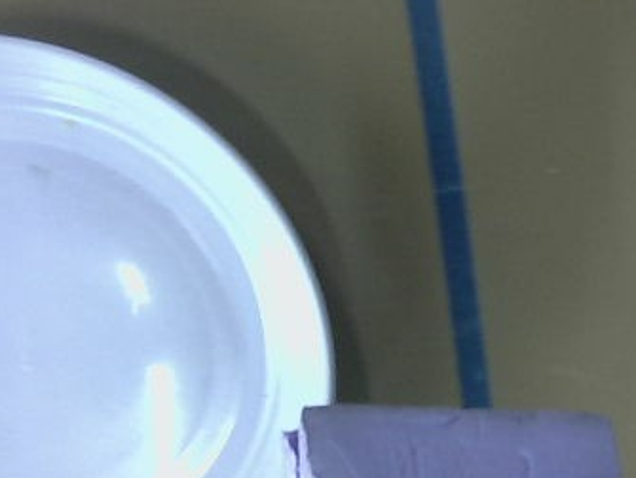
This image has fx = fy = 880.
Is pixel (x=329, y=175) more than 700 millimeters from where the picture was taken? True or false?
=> False
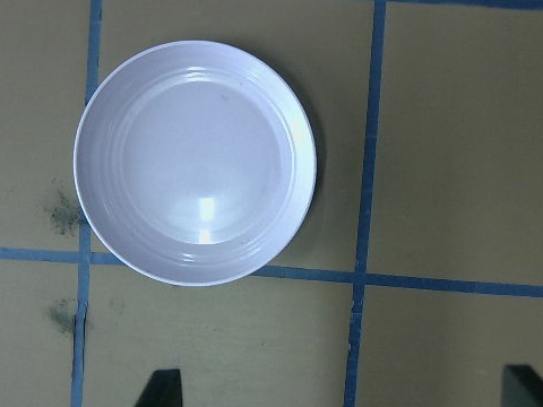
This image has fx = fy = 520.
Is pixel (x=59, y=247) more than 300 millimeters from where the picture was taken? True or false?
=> True
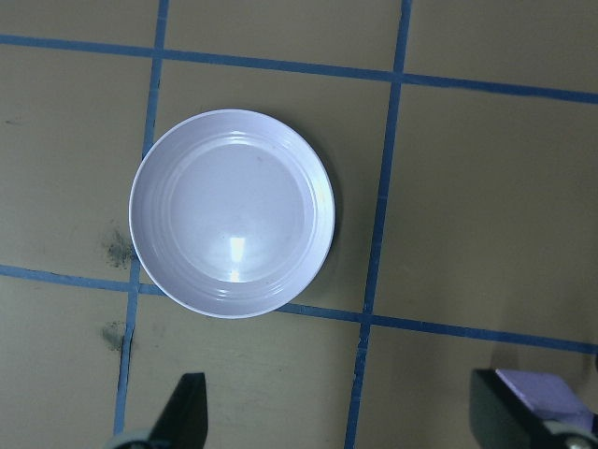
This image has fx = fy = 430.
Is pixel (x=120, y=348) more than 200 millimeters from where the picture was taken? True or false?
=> True
